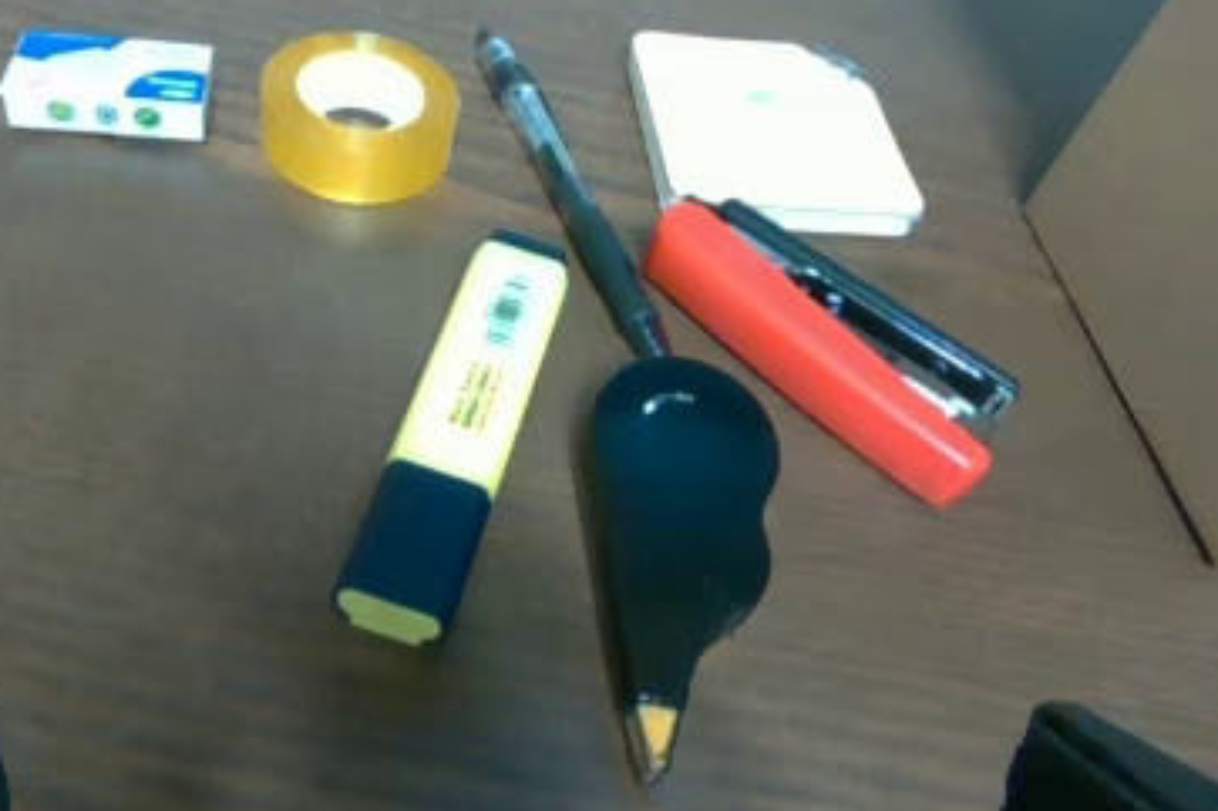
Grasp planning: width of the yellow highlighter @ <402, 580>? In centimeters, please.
Looks like 2.4cm.
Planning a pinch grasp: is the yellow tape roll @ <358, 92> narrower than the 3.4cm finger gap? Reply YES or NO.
NO
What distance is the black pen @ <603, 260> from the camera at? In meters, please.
Roughly 0.295m from the viewpoint.
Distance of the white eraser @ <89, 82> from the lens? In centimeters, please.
Its depth is about 29.3cm.
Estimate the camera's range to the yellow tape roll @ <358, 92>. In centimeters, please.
The depth is 31.1cm.
